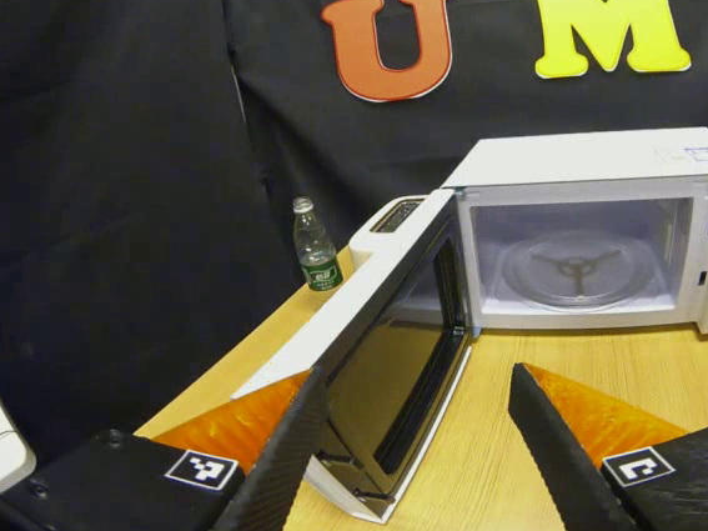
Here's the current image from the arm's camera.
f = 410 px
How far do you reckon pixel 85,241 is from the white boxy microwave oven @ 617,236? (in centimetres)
roughly 98.9 cm
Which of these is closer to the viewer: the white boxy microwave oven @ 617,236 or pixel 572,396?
I'd say pixel 572,396.
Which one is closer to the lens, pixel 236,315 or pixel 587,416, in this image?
That would be pixel 587,416.
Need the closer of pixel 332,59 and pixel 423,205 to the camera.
The closer one is pixel 423,205.
